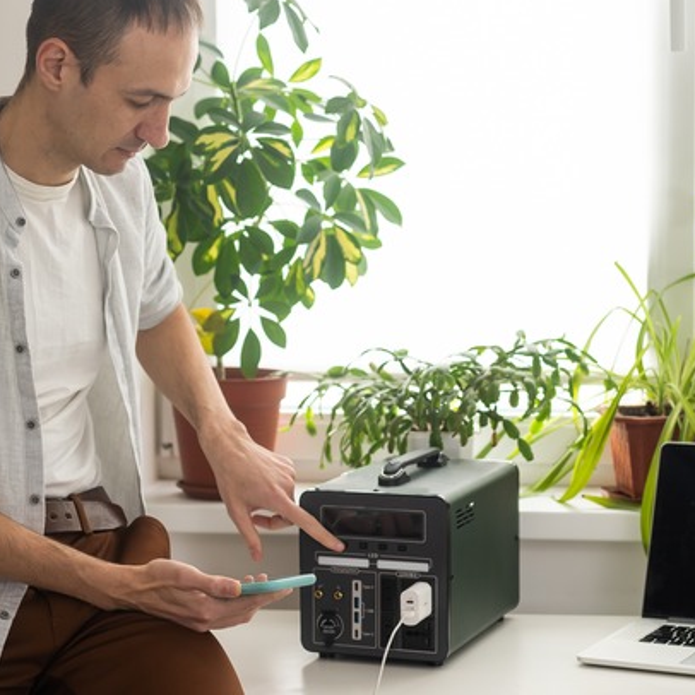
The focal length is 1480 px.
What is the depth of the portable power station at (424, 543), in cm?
203.3
